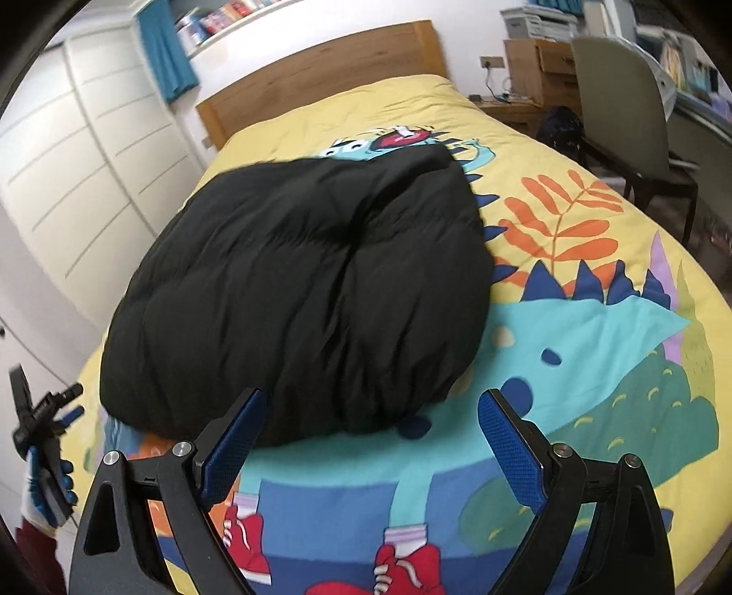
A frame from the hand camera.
The distance between the lens and pixel (x=332, y=495) is 21.5 centimeters.
The depth of the wooden headboard at (x=320, y=92) is 133.6 centimeters.
Pixel (x=173, y=437) has a depth from the camera of 25.2 centimeters.
Looking through the camera, the yellow cartoon-print duvet at (x=571, y=256) is about 28.7 centimeters away.
The 3D distance between the jacket at (x=311, y=293) and pixel (x=332, y=495) comes to 18.0 centimeters.
